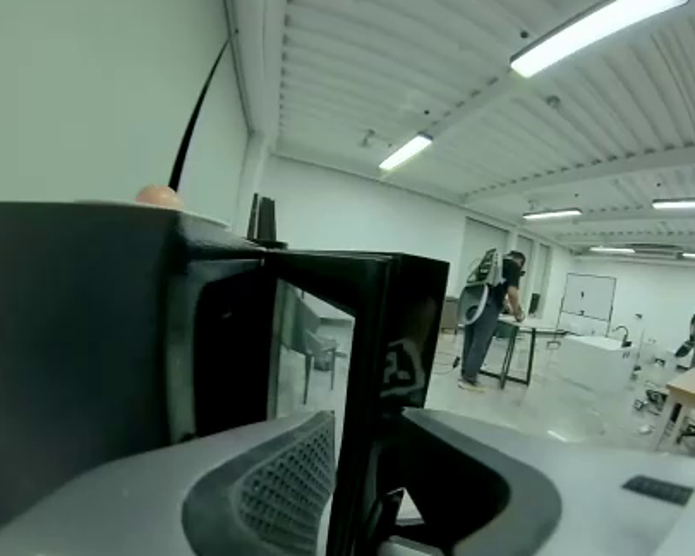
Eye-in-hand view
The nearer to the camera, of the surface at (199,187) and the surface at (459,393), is the surface at (199,187).
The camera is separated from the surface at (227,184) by nine feet.
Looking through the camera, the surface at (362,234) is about fifteen feet away.
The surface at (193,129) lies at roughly five feet from the camera.
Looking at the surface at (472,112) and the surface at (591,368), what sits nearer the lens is the surface at (472,112).
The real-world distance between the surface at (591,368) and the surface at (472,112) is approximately twelve feet.
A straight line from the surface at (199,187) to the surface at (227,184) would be three feet long.
